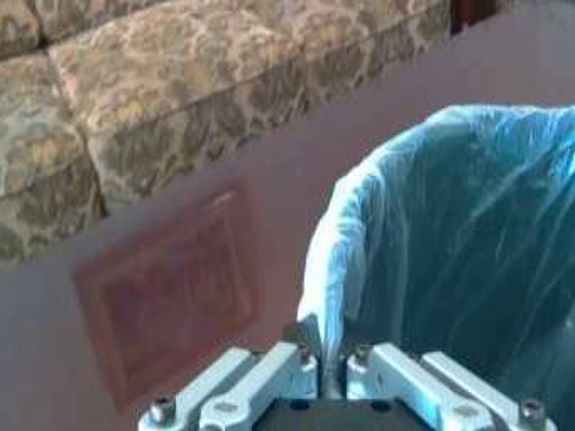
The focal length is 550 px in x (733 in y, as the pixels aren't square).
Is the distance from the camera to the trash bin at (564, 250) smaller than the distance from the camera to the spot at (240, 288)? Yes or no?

yes

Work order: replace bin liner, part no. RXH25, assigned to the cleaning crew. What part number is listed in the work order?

RXH25

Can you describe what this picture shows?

A robot gripper is at the edge of a bin lined with a translucent plastic bag, with a floral-patterned sofa in the background.

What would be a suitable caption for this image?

A gripper beside a lined bin near a patterned sofa.

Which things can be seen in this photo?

A lined bin, a patterned sofa, a reddish rectangle on a flat surface, and a gripper.

